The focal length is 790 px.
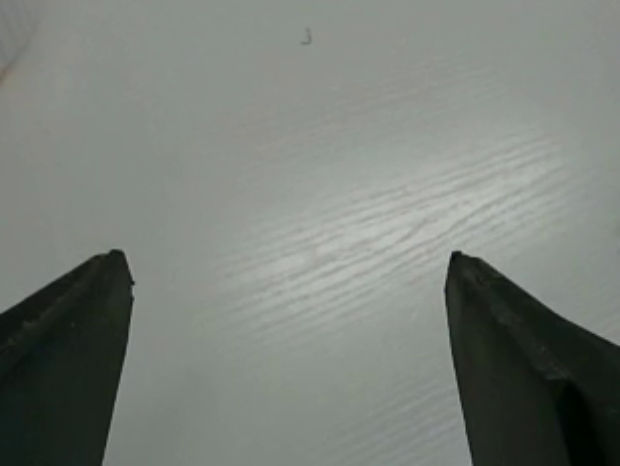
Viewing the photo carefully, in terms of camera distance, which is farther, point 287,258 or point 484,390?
point 287,258

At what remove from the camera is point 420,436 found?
35.4 centimetres

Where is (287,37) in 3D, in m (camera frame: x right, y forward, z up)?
(-0.011, 0.372, 0.094)

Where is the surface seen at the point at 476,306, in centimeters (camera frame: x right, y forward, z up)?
(2.6, 12.5, -1.1)

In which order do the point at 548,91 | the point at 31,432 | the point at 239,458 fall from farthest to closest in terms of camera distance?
the point at 548,91, the point at 239,458, the point at 31,432

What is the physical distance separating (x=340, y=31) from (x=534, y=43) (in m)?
0.103

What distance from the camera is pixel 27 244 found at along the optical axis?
1.093ft

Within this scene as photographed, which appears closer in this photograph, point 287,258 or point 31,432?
point 31,432

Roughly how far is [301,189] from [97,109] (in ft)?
0.323

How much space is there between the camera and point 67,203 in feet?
1.112

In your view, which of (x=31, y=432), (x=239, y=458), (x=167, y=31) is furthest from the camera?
(x=167, y=31)

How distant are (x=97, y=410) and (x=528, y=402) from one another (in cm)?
7.3

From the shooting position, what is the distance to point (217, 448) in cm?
33.6

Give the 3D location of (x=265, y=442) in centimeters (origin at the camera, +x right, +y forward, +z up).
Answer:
(-1.9, 34.0, -8.8)

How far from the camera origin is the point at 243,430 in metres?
0.339

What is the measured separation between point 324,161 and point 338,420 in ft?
0.380

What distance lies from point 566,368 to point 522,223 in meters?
0.300

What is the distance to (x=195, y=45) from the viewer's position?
36.1cm

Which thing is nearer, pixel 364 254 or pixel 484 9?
pixel 364 254

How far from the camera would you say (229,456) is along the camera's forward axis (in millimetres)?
337

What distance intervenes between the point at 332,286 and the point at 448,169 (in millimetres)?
81

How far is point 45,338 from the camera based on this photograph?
107 mm

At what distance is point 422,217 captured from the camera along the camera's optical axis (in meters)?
0.371
